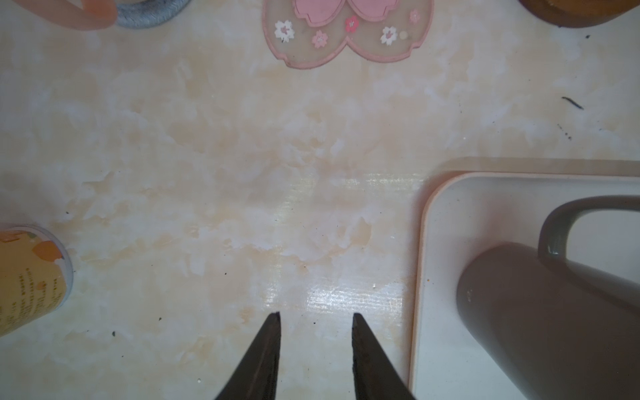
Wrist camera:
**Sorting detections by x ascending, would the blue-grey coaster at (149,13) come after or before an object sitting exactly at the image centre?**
Before

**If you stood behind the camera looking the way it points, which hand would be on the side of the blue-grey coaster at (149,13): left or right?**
Left

